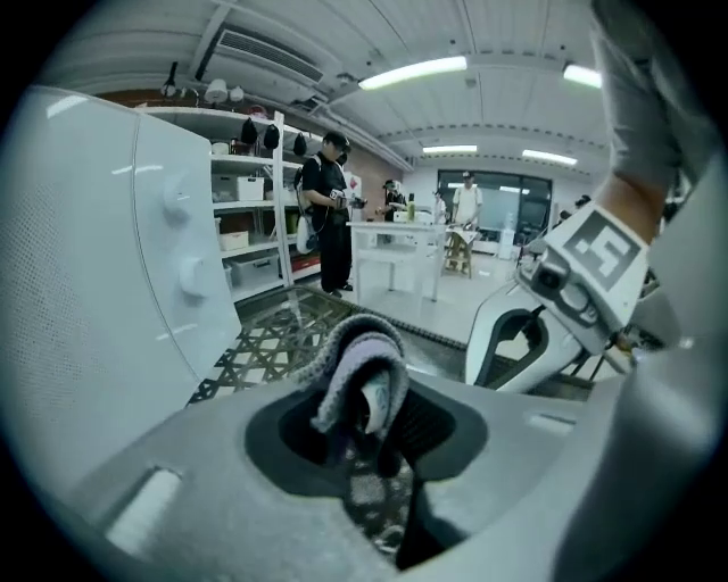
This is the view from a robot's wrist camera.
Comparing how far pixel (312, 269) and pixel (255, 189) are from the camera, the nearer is pixel (255, 189).
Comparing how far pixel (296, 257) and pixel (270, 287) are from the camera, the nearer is pixel (270, 287).
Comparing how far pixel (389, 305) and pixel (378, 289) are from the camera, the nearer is pixel (389, 305).
